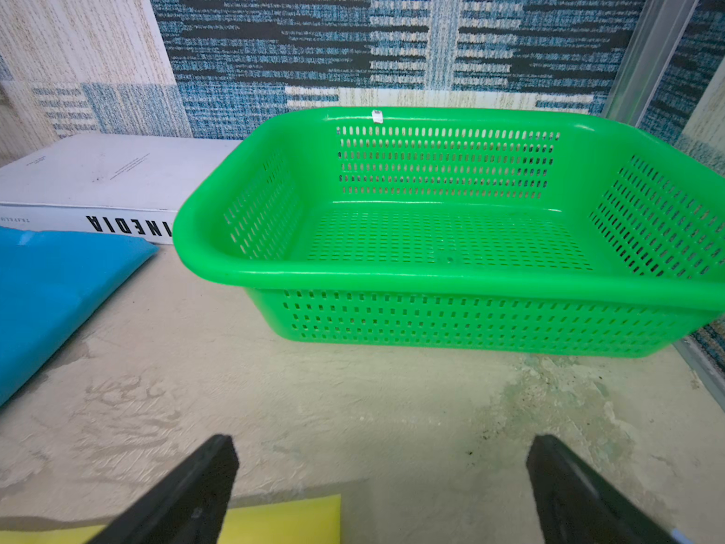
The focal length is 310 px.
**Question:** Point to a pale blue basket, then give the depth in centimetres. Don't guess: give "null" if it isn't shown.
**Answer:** null

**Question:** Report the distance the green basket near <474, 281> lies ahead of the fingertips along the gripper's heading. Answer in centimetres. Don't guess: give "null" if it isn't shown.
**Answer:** 7.7 cm

